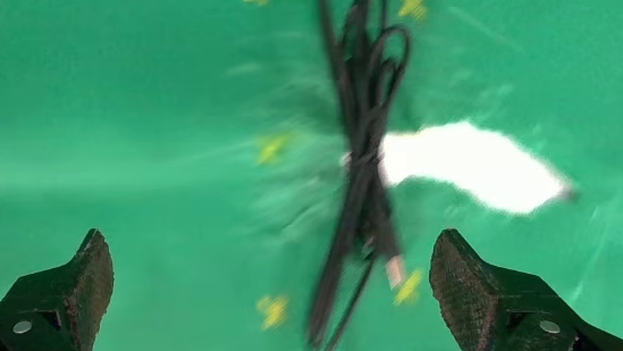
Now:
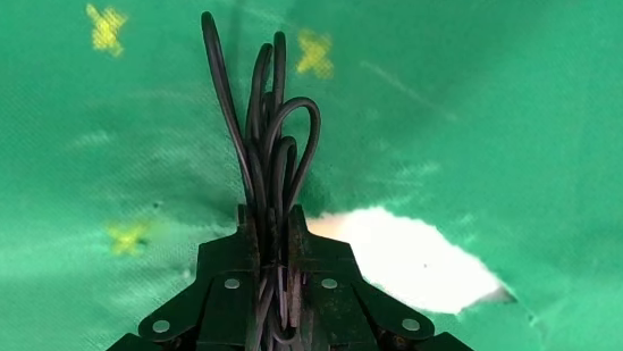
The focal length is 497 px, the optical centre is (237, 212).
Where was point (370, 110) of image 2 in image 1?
[457, 43]
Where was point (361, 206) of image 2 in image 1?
[452, 120]
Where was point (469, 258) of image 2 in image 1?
[538, 163]
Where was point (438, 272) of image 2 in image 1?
[515, 174]
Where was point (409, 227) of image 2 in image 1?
[489, 138]
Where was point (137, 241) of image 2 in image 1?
[278, 151]
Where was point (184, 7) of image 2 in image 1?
out of view
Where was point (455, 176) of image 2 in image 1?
[525, 95]
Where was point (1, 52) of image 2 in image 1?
[176, 3]
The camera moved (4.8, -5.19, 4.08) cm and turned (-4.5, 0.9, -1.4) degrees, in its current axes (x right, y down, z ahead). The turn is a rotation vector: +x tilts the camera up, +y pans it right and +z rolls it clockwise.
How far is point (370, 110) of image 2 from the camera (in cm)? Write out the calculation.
Match in image 1: (457, 43)
Lens distortion: small
Corrected for the turn = (457, 43) rotated by (4.5, -0.9, 1.4) degrees = (459, 5)
Shift in y = 5 - 110 = -105 px
Pixels from centre = 5 - 212 = -207 px
Depth = (focal length * move down - pixels from centre * move ahead) / shift = (497 * (-5.19) - (-207) * 4.08) / (-105) = (-2579.43 - (-844.56)) / (-105) = -1734.87 / (-105) = 16.5 cm
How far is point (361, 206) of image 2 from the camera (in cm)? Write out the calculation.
Match in image 1: (452, 120)
Lens distortion: small
Corrected for the turn = (452, 120) rotated by (4.5, -0.9, 1.4) degrees = (449, 85)
Shift in y = 85 - 206 = -121 px
Pixels from centre = 85 - 212 = -127 px
Depth = (focal length * move down - pixels from centre * move ahead) / shift = (497 * (-5.19) - (-127) * 4.08) / (-121) = (-2579.43 - (-518.16)) / (-121) = -2061.27 / (-121) = 17.0 cm
